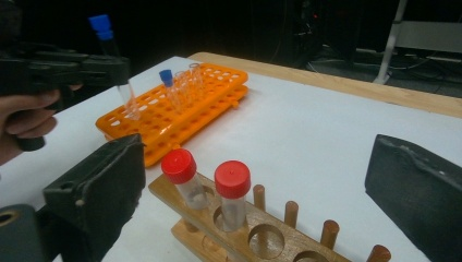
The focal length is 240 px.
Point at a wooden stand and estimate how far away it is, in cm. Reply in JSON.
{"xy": [268, 240], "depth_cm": 15.7}
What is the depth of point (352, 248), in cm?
21.9
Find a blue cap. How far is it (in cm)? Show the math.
Position in the image: (100, 22)
Opposite edges: (93, 30), (110, 25)
Span in pixels = sqrt((110 - 93)^2 + (30 - 25)^2) = 18 px
Physical span ≈ 1.6 cm
Distance from the camera = focal length * physical span / span in pixels = 240 * 1.6 / 18 = 21.3 cm
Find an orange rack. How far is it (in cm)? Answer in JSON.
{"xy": [166, 127], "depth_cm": 32.7}
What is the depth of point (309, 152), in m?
0.321
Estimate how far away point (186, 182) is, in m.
0.150
